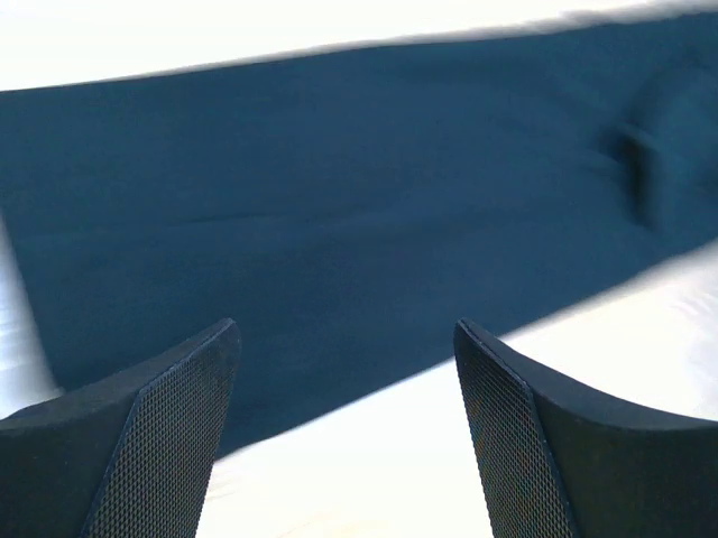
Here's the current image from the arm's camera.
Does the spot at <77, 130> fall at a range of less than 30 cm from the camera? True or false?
True.
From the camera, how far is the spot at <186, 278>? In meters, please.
The z-distance from the camera to the spot at <186, 278> is 0.247 m.
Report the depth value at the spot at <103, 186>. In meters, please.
The depth of the spot at <103, 186> is 0.232 m.
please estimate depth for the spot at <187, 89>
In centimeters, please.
From the lens, the spot at <187, 89> is about 25.1 cm away.
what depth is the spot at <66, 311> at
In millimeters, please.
Along the camera's viewing axis, the spot at <66, 311> is 222 mm out.
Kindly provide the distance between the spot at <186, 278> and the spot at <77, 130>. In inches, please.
In the real scene, the spot at <186, 278> and the spot at <77, 130> are separated by 3.7 in, point to point.
